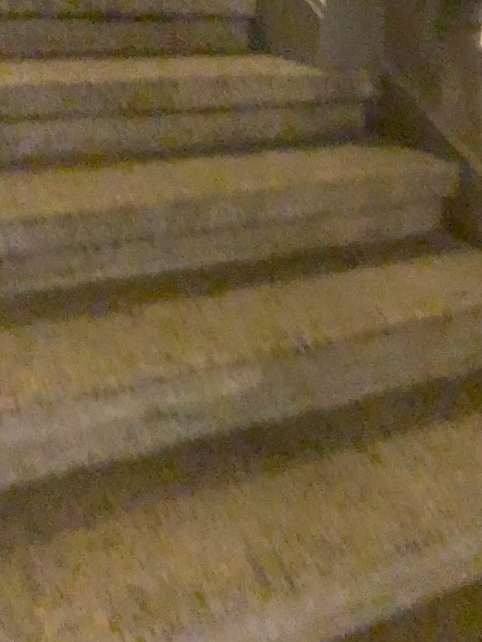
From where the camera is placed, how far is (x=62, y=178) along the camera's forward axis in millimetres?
1485

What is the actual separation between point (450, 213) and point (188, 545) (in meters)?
1.00

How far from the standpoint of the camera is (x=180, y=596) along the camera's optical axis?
1.03 m

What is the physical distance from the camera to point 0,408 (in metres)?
1.15

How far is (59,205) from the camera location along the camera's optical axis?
4.77 feet

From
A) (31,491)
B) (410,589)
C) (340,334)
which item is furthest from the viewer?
(340,334)

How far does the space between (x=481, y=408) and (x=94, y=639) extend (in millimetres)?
786

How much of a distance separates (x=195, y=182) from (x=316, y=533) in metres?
0.72

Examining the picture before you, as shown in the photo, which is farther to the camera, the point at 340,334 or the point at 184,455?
the point at 340,334

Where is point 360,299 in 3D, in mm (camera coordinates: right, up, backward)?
(210, 38, -1473)

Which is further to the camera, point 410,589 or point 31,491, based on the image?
point 410,589

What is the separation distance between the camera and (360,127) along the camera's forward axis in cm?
200

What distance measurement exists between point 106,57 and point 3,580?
46.2 inches

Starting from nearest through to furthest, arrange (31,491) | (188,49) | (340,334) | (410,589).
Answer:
(31,491), (410,589), (340,334), (188,49)

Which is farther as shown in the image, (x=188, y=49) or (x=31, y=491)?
(x=188, y=49)

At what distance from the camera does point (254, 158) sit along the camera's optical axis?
65.0 inches

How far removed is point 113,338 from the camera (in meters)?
1.29

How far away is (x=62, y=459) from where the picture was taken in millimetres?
1261

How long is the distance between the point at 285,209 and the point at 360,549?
745 millimetres

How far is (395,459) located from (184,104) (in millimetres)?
932

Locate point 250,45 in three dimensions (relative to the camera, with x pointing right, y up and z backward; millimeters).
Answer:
(25, 719, -2184)

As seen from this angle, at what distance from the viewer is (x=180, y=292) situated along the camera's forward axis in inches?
58.6

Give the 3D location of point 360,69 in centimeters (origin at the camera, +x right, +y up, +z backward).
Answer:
(28, 60, -198)
